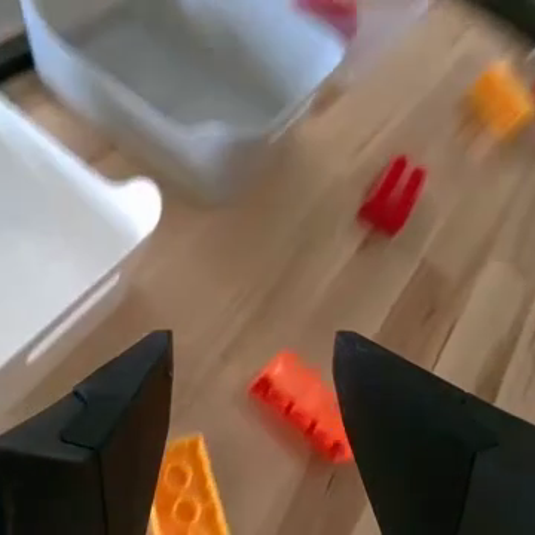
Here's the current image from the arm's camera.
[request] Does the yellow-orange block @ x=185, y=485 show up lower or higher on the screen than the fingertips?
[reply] In the image, the yellow-orange block @ x=185, y=485 appears lower than the fingertips.
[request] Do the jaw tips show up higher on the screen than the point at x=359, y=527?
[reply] Yes.
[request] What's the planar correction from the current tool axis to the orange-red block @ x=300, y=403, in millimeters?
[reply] Shift 34 millimeters right and 97 millimeters down.
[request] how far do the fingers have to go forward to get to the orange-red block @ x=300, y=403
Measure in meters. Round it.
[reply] That'd be 0.12 meters.
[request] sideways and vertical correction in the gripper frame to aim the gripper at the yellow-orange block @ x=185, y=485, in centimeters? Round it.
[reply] Move 3 centimeters left and 12 centimeters down.
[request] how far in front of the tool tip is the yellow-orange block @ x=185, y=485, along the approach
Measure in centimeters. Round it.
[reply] About 9 centimeters along the axis.
